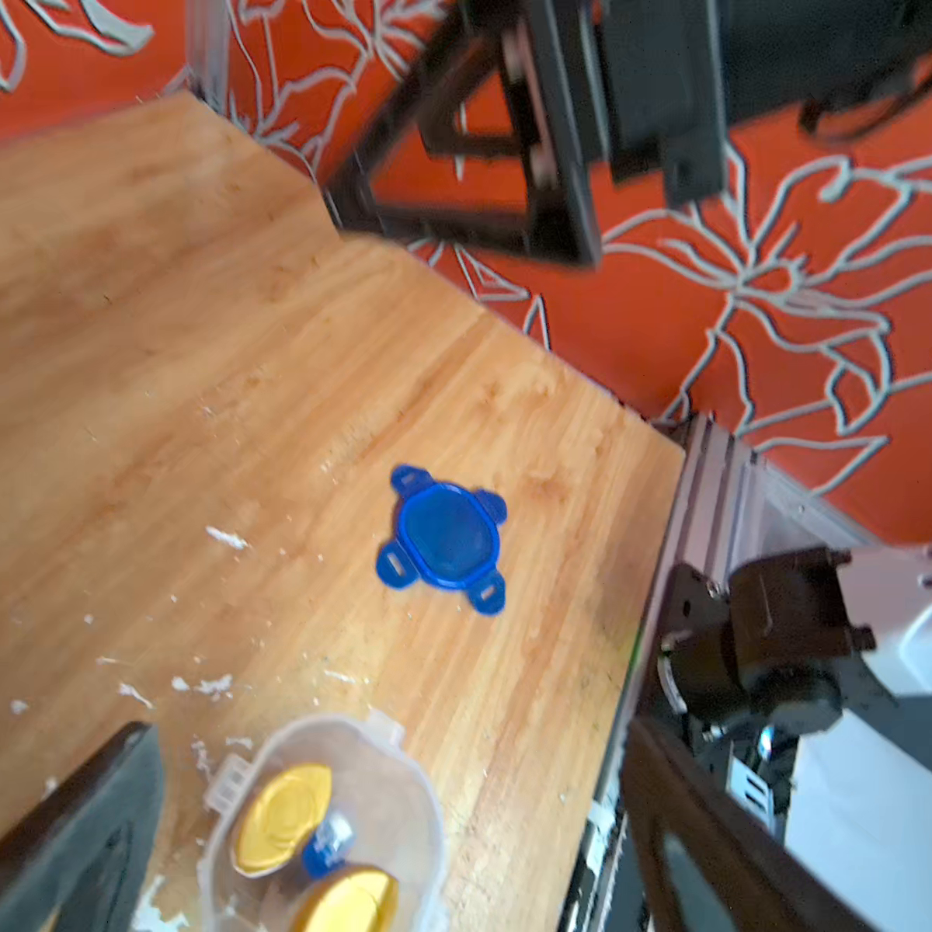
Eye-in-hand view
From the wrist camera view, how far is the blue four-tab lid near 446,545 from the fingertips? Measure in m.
approximately 0.311 meters
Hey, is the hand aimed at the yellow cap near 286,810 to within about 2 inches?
nope
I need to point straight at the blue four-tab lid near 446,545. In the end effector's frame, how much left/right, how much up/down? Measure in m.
0.044 meters right; 0.155 meters down
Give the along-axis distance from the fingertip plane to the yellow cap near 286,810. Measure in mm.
approximately 50 millimeters
